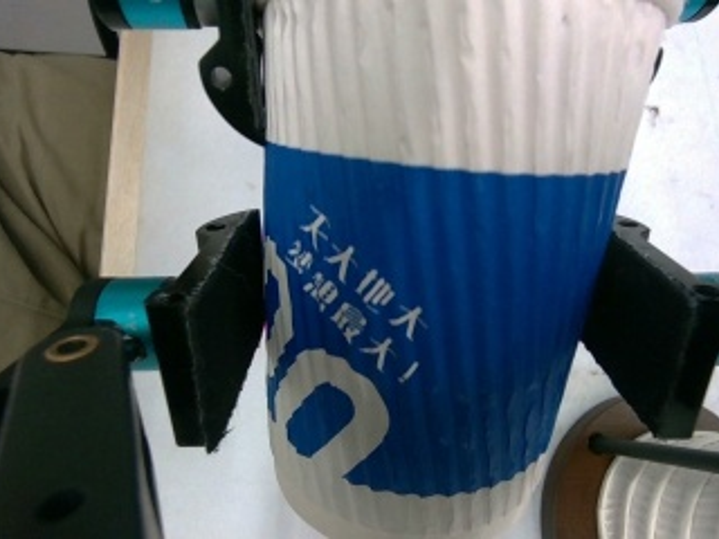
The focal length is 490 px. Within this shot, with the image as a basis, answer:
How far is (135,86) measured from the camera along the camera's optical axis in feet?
0.71

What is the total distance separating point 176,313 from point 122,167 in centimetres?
16.0

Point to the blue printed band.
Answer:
(441,326)

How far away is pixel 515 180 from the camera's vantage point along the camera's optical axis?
0.198 feet

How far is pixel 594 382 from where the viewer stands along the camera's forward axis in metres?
0.22

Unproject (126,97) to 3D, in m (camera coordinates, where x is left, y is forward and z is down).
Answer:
(0.101, 0.215, -0.075)

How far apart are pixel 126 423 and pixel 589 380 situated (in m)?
0.21

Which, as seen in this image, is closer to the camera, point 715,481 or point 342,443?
point 342,443

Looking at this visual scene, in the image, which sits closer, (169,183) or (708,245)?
(169,183)

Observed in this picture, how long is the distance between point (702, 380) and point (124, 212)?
20.2 centimetres

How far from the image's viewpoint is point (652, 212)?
24.5 cm

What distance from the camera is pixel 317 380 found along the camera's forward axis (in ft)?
0.26

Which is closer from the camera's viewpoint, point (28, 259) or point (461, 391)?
point (461, 391)

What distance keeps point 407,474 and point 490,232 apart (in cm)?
4.4

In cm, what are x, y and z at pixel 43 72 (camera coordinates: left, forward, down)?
(20.0, 31.4, -12.5)

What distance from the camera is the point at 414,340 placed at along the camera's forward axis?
68 millimetres

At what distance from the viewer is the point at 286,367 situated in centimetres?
8.4

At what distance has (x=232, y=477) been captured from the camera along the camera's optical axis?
18.6 cm
